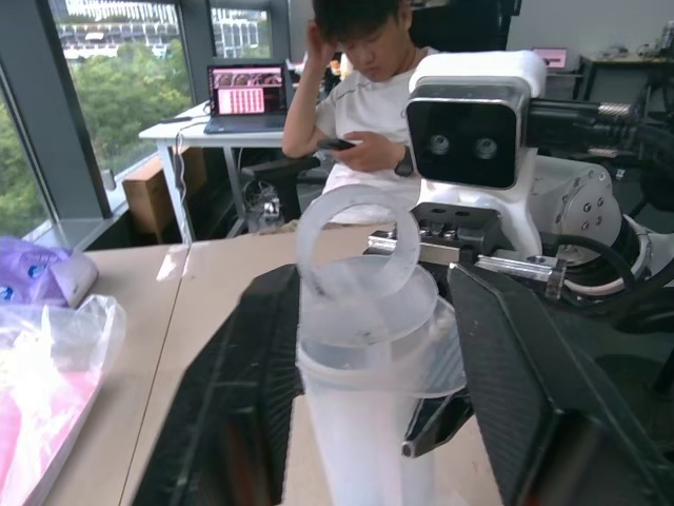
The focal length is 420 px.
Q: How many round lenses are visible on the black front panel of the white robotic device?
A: There are two round lenses on the panel.
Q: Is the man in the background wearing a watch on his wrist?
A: Yes, he is wearing a dark watch on his wrist.
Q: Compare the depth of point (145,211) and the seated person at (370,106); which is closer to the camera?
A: the seated person at (370,106)
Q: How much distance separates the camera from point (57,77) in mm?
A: roughly 1130 mm
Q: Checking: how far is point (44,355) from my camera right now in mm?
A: roughly 343 mm
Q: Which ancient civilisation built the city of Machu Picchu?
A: The Inca civilisation
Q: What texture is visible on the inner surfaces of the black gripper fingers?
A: Fine parallel ridges
